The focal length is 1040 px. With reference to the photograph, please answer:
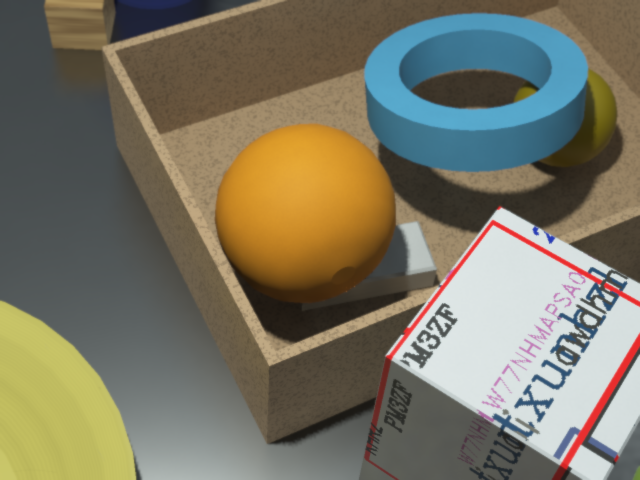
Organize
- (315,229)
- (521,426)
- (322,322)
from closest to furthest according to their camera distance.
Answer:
(521,426), (315,229), (322,322)

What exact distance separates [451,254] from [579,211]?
0.080 m

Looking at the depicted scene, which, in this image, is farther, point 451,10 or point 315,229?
point 451,10

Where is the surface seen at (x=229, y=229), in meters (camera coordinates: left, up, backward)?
(0.040, 0.005, -0.459)

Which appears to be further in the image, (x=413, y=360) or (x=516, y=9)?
(x=516, y=9)

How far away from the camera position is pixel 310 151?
1.480 ft

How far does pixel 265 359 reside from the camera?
0.425m

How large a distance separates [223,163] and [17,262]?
12.3 cm

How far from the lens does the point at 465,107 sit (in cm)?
61.1

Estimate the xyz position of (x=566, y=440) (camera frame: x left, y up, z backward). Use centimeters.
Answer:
(-6.5, -5.3, -27.6)

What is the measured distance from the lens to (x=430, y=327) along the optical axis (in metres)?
0.294

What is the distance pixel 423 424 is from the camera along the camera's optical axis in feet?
0.994

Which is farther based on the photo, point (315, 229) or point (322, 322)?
point (322, 322)

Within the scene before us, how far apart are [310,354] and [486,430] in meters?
0.156

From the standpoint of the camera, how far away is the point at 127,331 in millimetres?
514

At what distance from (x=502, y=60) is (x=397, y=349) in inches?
12.03

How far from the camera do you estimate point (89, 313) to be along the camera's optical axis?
0.519 m

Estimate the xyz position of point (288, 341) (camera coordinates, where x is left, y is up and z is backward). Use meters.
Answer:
(0.016, -0.050, -0.512)

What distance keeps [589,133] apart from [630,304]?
0.861ft

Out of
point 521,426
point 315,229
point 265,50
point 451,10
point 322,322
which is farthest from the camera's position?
point 451,10

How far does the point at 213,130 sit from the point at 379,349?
0.191 meters

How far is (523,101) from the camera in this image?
49.5cm

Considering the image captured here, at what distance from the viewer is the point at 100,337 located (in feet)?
1.678
